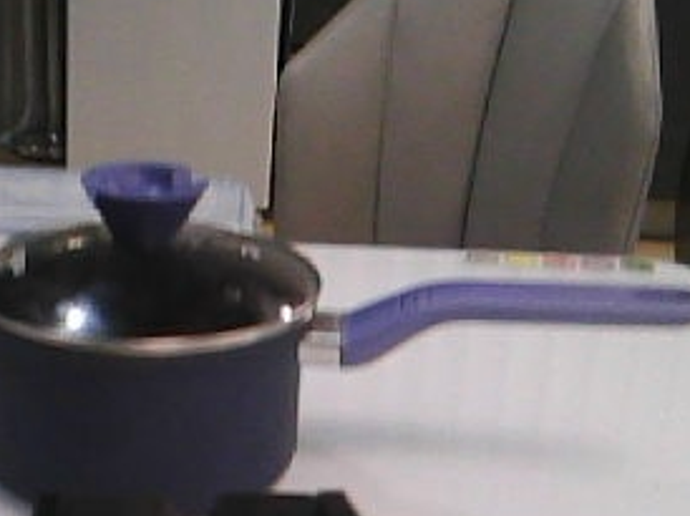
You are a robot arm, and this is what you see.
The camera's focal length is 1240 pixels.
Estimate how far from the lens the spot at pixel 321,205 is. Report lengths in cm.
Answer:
164
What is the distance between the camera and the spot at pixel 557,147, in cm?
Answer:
159
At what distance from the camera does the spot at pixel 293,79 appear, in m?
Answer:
1.61
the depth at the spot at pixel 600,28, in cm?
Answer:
157
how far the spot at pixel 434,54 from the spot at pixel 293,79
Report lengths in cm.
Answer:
19
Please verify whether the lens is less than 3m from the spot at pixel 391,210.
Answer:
Yep.
